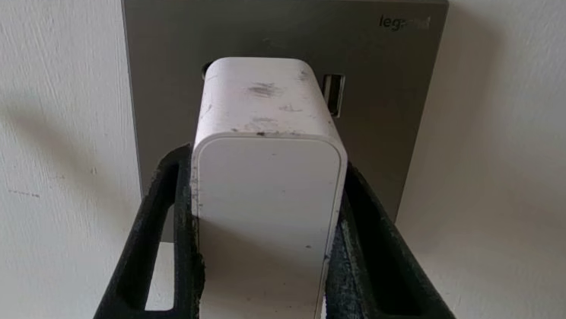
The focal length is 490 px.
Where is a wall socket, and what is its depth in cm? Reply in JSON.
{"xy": [379, 94], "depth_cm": 13.2}
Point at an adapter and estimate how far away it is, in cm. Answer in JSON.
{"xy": [267, 208], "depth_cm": 10.2}
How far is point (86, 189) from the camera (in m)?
0.175
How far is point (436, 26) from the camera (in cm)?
12.2
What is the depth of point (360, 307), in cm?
8.1
